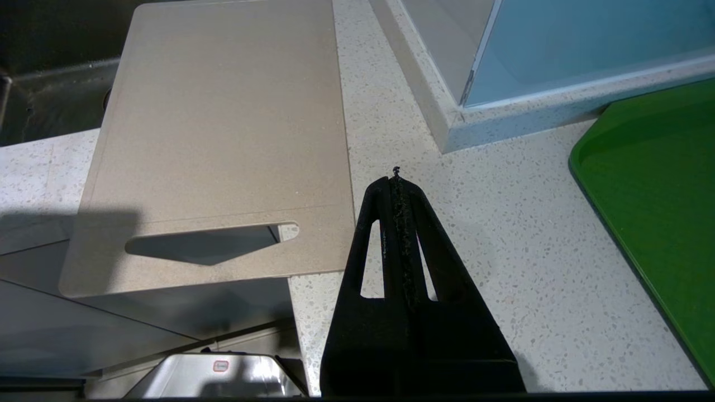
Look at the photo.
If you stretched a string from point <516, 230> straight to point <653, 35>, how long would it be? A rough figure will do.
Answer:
21 cm
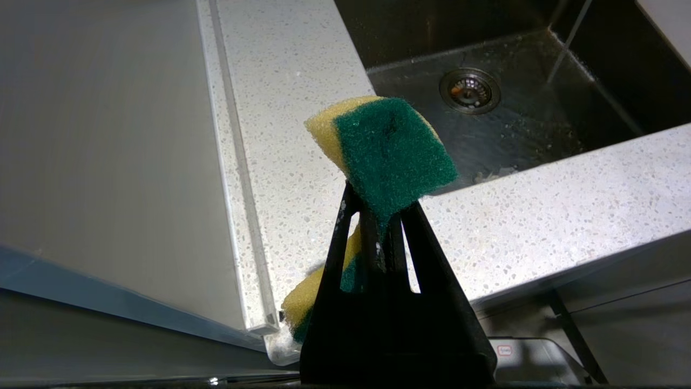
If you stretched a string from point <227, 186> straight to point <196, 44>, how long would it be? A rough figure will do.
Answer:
15 cm
